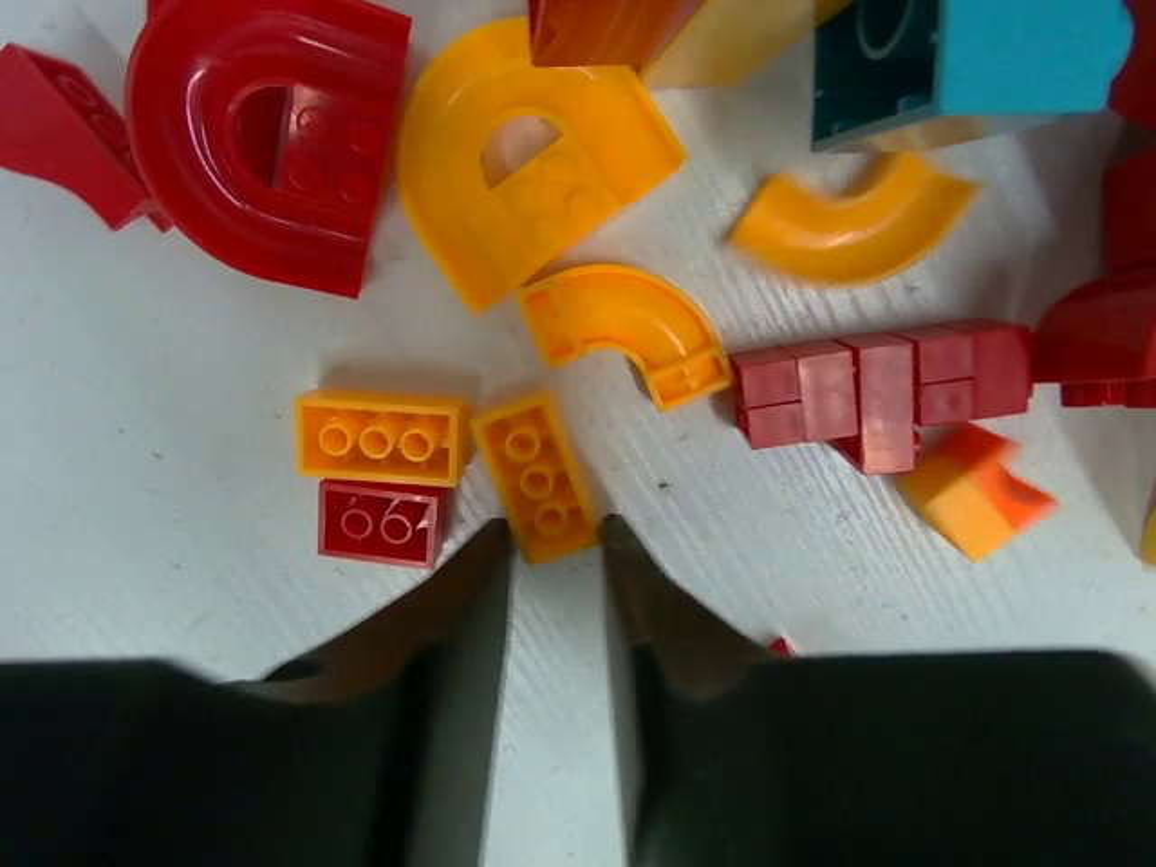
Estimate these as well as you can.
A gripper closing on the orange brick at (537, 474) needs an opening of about 0.7 in.
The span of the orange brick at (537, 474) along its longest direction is 1.3 in.
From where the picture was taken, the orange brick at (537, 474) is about 5.6 in away.
